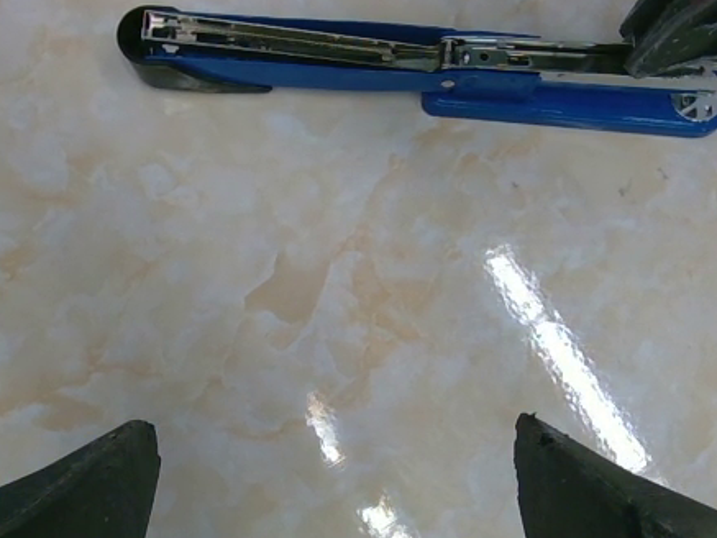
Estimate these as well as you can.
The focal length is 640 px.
Q: lateral offset of the blue stapler at [668, 81] from the end effector's fingertips.
[A] 5.9 inches to the right
[B] 5.9 inches to the left
Answer:
[A]
After a 3 inches push forward along its pointing axis, is the end effector still shy of the blue stapler at [668, 81]?
[A] Yes
[B] No
Answer:
[A]
